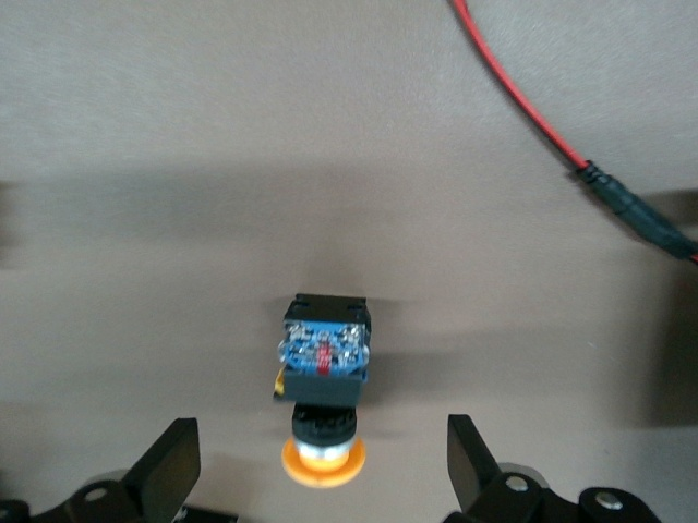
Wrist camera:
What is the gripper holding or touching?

Nothing.

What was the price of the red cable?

The photo can't tell.

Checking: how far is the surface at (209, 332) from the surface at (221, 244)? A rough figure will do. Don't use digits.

Forty-four millimetres.

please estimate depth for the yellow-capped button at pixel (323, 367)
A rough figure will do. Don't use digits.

One hundred seventy millimetres.

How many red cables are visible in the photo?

There is one red cable.

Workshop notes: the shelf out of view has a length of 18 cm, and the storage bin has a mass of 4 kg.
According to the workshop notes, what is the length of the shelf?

The shelf's length is 18 cm.

